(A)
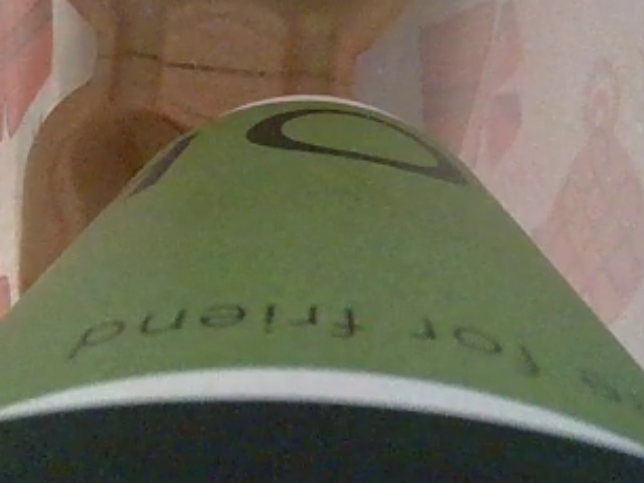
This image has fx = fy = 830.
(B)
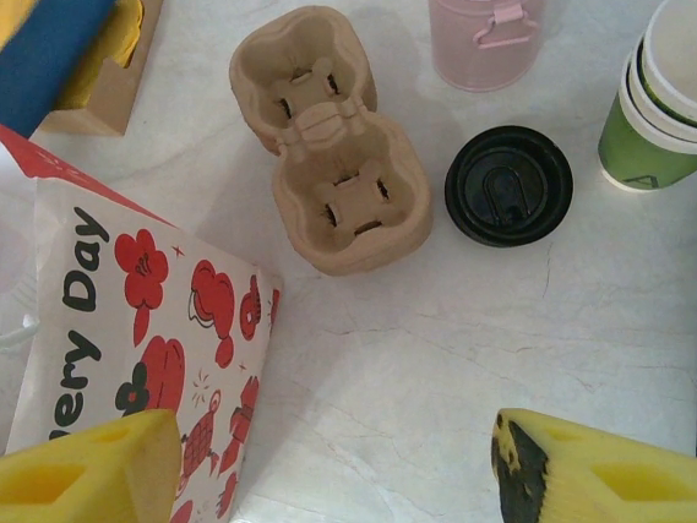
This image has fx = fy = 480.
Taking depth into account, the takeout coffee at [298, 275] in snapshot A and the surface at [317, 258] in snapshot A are three millimetres apart.
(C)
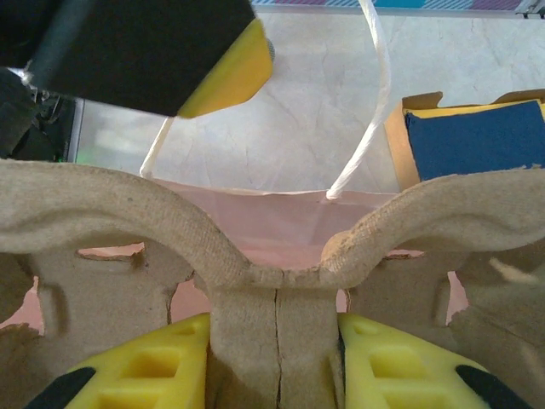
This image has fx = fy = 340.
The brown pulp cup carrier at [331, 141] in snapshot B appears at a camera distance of three hundred fifty-seven millimetres.
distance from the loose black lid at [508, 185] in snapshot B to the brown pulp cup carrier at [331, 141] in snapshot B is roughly one hundred forty-two millimetres
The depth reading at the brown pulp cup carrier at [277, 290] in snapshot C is seventy-two millimetres.
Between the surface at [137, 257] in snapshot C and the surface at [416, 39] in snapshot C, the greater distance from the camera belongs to the surface at [416, 39] in snapshot C.
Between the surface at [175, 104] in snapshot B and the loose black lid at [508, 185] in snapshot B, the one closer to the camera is the loose black lid at [508, 185] in snapshot B.
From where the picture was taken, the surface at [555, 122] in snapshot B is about four hundred ten millimetres away.
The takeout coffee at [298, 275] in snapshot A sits sixty-five millimetres from the camera.
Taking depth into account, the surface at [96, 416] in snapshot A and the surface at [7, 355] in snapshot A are fifteen millimetres apart.
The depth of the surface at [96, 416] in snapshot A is fifty-one millimetres.
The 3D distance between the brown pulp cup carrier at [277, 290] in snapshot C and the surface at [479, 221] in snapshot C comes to forty-nine millimetres.
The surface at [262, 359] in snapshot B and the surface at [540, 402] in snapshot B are two hundred sixteen millimetres apart.
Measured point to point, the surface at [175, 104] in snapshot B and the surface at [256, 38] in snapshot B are one hundred fifty-eight millimetres apart.
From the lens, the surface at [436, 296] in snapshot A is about sixty-five millimetres away.
